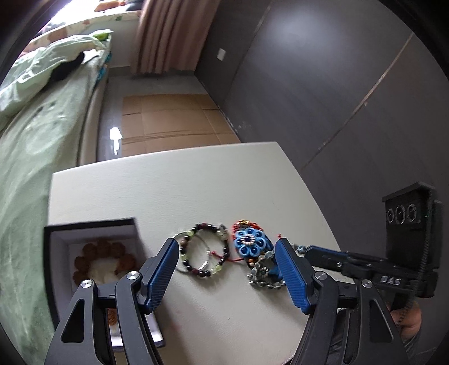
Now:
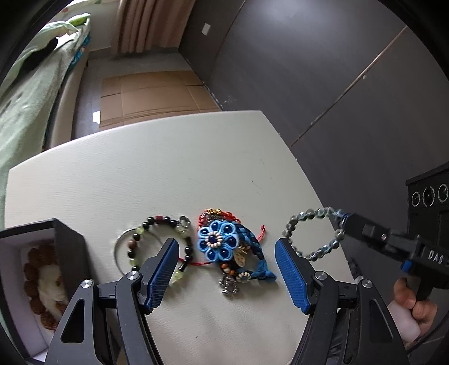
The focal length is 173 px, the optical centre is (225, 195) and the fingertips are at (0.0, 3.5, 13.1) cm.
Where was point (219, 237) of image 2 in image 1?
[252, 238]
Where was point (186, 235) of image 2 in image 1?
[224, 238]
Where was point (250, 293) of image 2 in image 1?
[273, 285]
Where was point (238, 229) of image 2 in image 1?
[264, 235]
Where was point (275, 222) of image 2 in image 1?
[286, 233]
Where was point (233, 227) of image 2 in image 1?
[262, 233]
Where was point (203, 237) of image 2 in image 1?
[239, 237]
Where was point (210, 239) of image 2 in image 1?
[245, 238]
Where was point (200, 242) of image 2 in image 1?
[236, 241]
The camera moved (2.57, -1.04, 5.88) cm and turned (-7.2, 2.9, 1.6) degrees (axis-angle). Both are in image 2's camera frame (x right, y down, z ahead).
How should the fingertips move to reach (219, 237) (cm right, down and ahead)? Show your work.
Same point in image 1: (252, 238)
Lens distortion: small
Without the rotation = (252, 238) rotated by (7.2, -2.9, -1.6) degrees = (243, 215)
Parallax in x = 243 - 219 = 24 px
Pixels from centre = 243 - 225 = 18 px
Depth = (focal length · move right - pixels from centre · move ahead) / parallax = (173 · 2.57 - 18 · 5.88) / 24 = (444.61 - 105.84) / 24 = 338.77 / 24 = 14.1 cm
Right of the camera = (x - centre x) · depth / focal length = (219 - 225) · 14.1 / 173 = -0.5 cm
Down from the camera = (y - centre y) · depth / focal length = (237 - 195) · 14.1 / 173 = 3.4 cm
Offset = (right, down, depth) - fingertips = (-0.5, 3.4, 14.1) - (0.0, 3.5, 13.1) = (-0.5, -0.1, 1.0) cm
Is that point where the fingertips would close? maybe
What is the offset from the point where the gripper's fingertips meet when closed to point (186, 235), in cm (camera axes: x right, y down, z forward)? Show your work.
Same point in image 1: (224, 238)
Lens distortion: small
Without the rotation = (224, 238) rotated by (7.2, -2.9, -1.6) degrees = (216, 216)
Parallax in x = 216 - 186 = 30 px
Pixels from centre = 216 - 225 = -9 px
Depth = (focal length · move right - pixels from centre · move ahead) / parallax = (173 · 2.57 - (-9) · 5.88) / 30 = (444.61 - (-52.92)) / 30 = 497.53 / 30 = 16.6 cm
Right of the camera = (x - centre x) · depth / focal length = (186 - 225) · 16.6 / 173 = -3.7 cm
Down from the camera = (y - centre y) · depth / focal length = (235 - 195) · 16.6 / 173 = 3.8 cm
Offset = (right, down, depth) - fingertips = (-3.7, 3.8, 16.6) - (0.0, 3.5, 13.1) = (-3.7, 0.3, 3.5) cm
Is that point where the fingertips would close? no
